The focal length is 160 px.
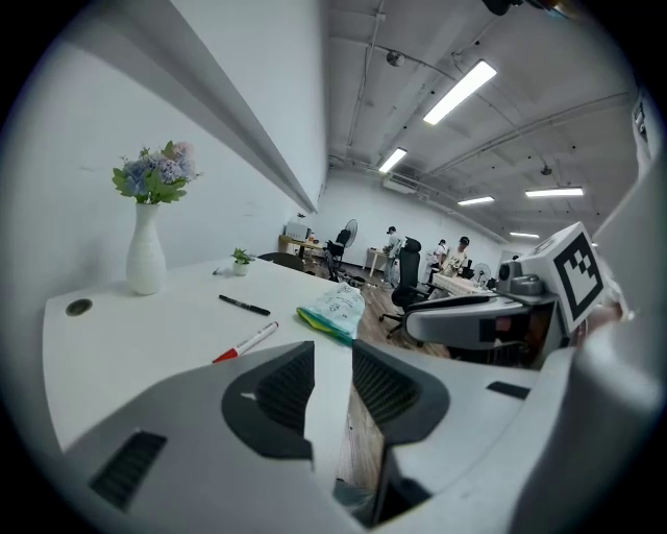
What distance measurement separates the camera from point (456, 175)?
3.096 meters

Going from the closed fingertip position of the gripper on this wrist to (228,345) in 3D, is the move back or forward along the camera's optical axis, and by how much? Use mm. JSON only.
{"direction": "forward", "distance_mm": 106}

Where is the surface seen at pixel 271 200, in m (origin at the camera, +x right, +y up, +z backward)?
(-0.620, 0.668, -1.456)

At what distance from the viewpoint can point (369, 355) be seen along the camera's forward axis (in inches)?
3.54

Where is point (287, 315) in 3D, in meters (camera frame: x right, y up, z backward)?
(-0.109, -0.113, -0.355)

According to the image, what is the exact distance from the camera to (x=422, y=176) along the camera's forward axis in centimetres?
377.1

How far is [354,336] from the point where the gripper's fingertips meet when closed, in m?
0.236

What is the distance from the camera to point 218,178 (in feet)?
2.165

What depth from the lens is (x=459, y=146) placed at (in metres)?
2.120

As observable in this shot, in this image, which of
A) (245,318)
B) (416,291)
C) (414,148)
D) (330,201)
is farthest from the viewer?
(330,201)

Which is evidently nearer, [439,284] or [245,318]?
[245,318]

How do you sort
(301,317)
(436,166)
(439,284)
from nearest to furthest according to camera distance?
(301,317), (439,284), (436,166)

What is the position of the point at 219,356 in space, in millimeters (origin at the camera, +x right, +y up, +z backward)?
(-173, -135, -190)

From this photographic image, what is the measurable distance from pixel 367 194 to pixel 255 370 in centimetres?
508.0

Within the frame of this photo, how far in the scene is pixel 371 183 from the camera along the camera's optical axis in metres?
4.434

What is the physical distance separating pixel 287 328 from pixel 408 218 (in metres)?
5.204

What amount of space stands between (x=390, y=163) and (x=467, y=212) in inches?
141.39

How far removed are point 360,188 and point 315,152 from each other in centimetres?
273.4

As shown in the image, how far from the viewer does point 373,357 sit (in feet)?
0.277

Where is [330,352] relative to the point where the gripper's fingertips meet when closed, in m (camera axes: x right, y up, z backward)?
(-0.013, -0.104, -0.163)

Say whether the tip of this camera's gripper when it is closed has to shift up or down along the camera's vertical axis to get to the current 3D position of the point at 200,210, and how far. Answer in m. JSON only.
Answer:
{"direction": "up", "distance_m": 0.332}

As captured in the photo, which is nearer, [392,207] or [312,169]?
[312,169]

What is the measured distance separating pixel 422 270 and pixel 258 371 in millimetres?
5602

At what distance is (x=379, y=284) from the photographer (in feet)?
12.308

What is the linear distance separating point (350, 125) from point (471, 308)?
11.680 feet

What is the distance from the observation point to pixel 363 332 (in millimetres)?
1627

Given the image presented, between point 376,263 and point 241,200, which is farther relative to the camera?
point 376,263
